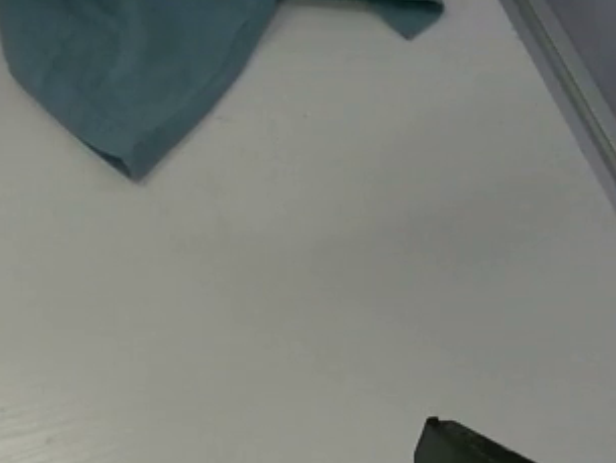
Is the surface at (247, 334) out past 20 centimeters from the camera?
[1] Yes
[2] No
1
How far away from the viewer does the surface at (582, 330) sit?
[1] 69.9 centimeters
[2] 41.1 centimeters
2
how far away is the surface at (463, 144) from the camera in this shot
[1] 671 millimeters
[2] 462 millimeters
2
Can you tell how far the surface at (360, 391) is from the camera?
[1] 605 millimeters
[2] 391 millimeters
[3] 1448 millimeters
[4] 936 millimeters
2
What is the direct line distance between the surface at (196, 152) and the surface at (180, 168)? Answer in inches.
0.5 inches.
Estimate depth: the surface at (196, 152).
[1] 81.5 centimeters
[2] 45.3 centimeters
2
